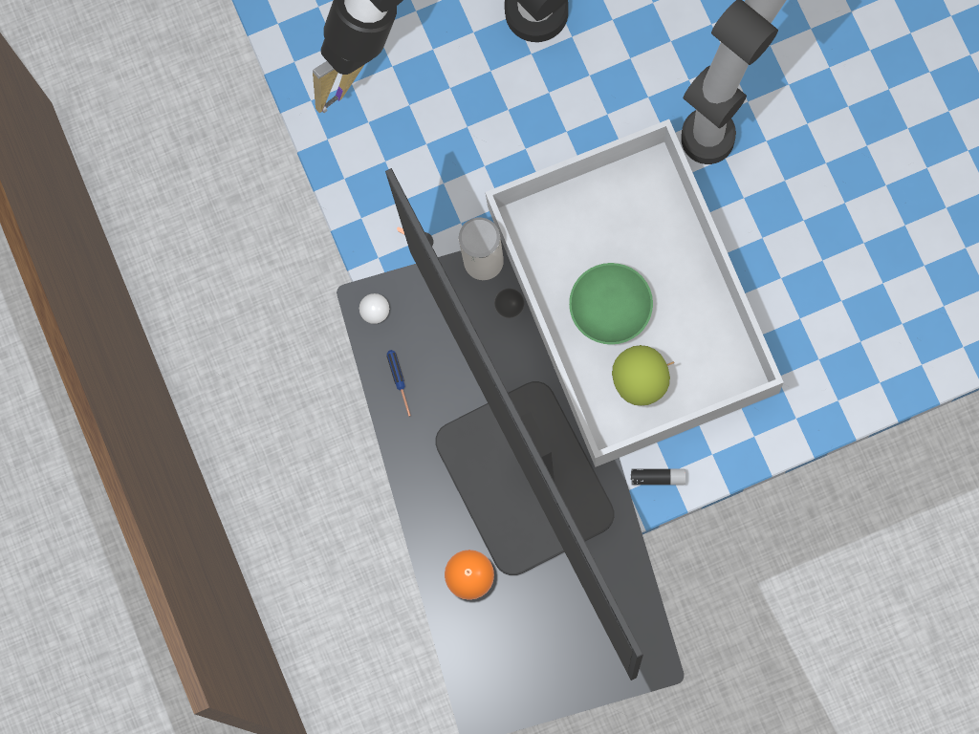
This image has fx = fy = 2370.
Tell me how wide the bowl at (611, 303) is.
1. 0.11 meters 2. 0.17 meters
1
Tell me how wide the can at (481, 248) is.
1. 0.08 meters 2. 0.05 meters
2
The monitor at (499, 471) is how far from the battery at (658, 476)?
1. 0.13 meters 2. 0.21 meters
2
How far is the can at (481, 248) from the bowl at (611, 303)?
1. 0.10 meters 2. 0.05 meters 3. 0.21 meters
3
